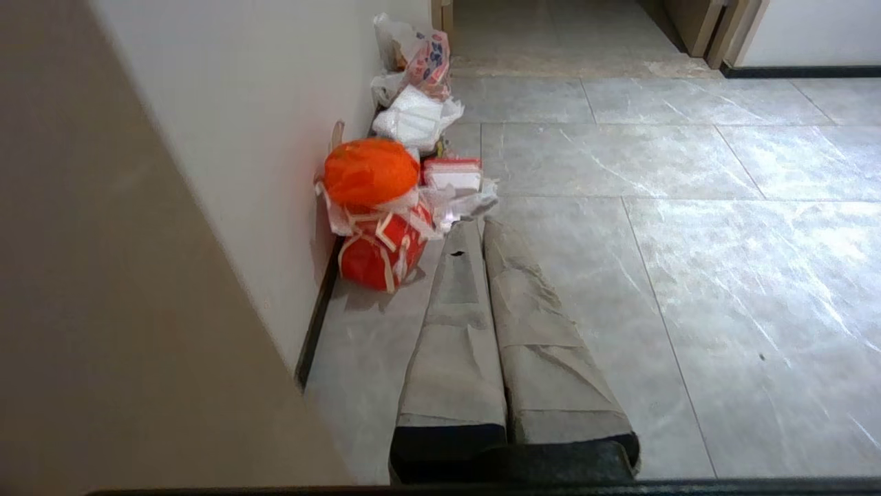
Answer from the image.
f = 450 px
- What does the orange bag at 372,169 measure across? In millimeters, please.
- I'd say 199 mm.
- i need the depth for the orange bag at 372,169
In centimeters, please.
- The orange bag at 372,169 sits about 89.6 cm away.
